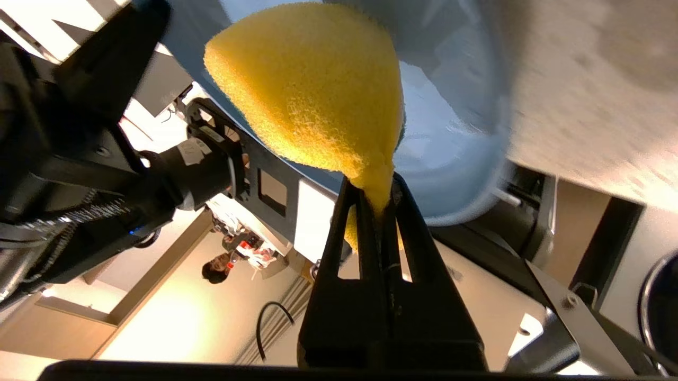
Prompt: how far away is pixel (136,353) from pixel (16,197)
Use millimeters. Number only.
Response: 3822

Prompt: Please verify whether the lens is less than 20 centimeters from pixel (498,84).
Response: yes

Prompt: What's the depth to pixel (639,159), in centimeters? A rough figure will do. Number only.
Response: 10

